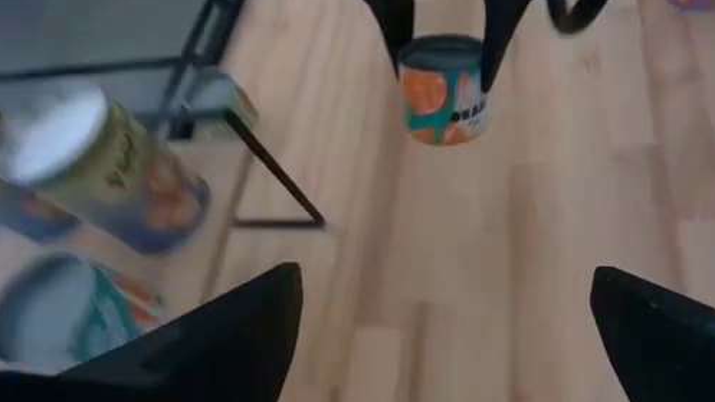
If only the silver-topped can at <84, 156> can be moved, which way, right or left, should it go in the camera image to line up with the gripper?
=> Right
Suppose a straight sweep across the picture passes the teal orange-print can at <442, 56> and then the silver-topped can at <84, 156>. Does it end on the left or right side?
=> Left
